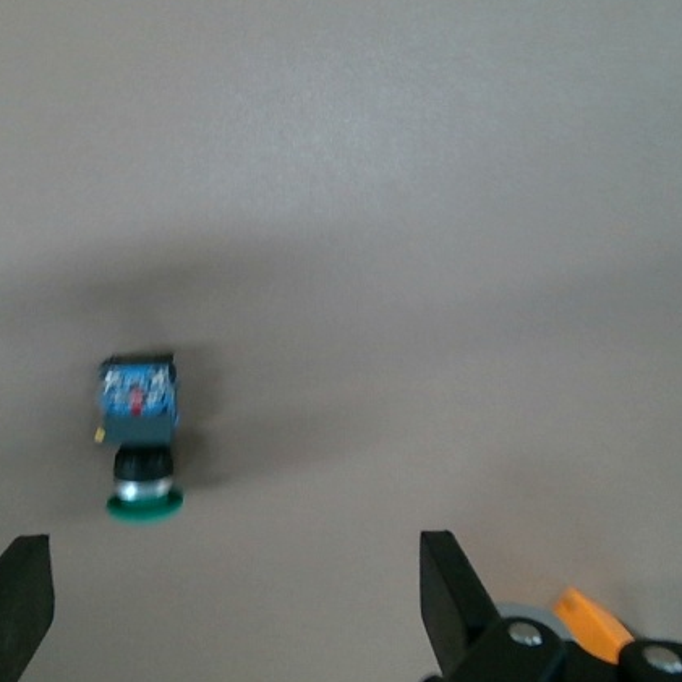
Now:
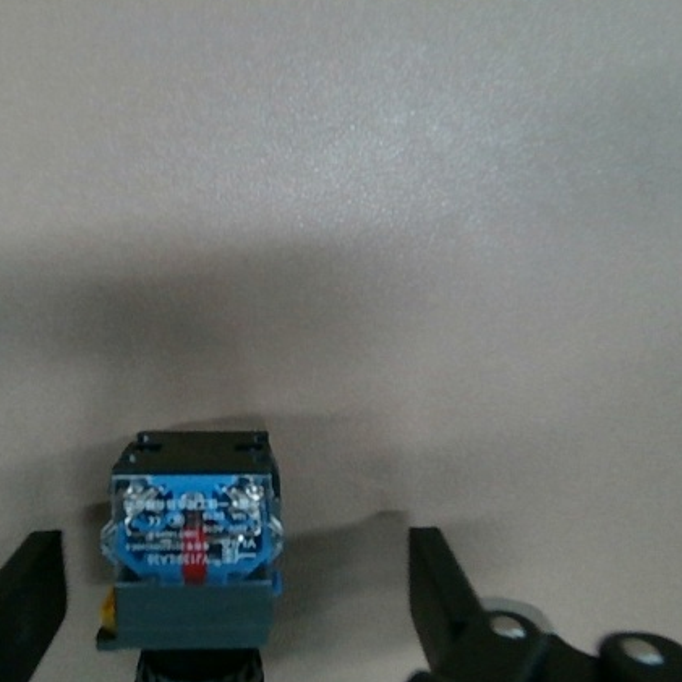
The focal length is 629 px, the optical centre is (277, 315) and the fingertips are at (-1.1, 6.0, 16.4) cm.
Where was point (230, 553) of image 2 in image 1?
[151, 402]
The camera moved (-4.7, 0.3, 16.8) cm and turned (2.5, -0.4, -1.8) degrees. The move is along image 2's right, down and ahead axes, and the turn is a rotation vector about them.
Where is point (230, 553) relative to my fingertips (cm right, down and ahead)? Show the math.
Same point in image 1: (151, 402)
Lens distortion: small
Without the rotation = (151, 402) rotated by (-2.5, 0.4, 1.8) degrees = (152, 426)
Disparity in y = 426 − 553 = -127 px
Pixels from centre = 426 − 315 = 111 px
Depth = (focal length × move down − pixels from centre × move ahead) ÷ disparity = (629 × 0.3 − 111 × 16.8) ÷ (-127) = (188.7 − 1864.8) ÷ (-127) = -1676.1 ÷ (-127) = 13.2 cm
Right of the camera = (x − centre x) × depth ÷ focal length = (230 − 277) × 13.2 ÷ 629 = -1.0 cm
Down from the camera = (y − centre y) × depth ÷ focal length = (553 − 315) × 13.2 ÷ 629 = 5.0 cm
Offset = (right, down, depth) − fingertips = (-1.0, 5.0, 13.2) − (-1.1, 6.0, 16.4) = (0.1, -1.0, -3.2) cm
Between the fingers? maybe
